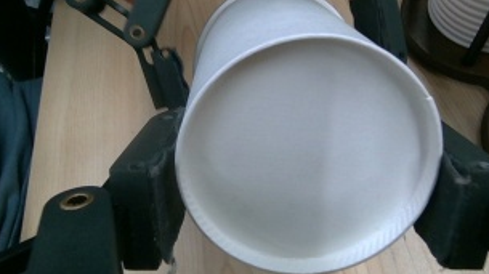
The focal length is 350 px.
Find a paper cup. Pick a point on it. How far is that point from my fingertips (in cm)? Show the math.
Where the fingertips would meet: at (289, 133), depth ≈ 11.2 cm
Paper cup: at (308, 148), depth ≈ 7.0 cm
Forward = object depth - fingertip depth = 7.0 - 11.2 = -4.2 cm
Right of the fingertips ≈ 0.0 cm
Down from the fingertips ≈ 0.0 cm
Total distance = sqrt(forward^2 + right^2 + down^2) = sqrt((-4.2)^2 + 0.0^2 + 0.0^2) = 4.2 cm
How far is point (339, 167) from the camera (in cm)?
7.2
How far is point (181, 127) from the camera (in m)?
0.07
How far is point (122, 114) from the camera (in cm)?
25.2
